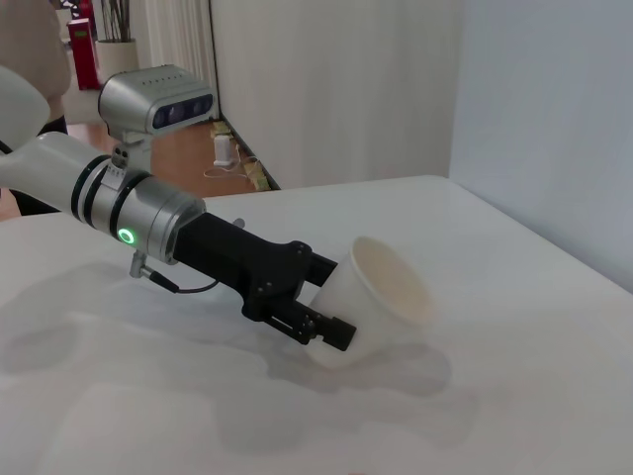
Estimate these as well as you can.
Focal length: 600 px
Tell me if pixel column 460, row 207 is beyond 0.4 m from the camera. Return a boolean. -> true
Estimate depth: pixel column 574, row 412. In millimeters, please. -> 399 mm
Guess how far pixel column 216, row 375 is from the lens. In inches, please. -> 16.6 in
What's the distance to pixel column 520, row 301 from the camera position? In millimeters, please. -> 526 mm
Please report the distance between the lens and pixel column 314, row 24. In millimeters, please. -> 1577 mm
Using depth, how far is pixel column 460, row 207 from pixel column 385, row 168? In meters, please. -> 0.582 m
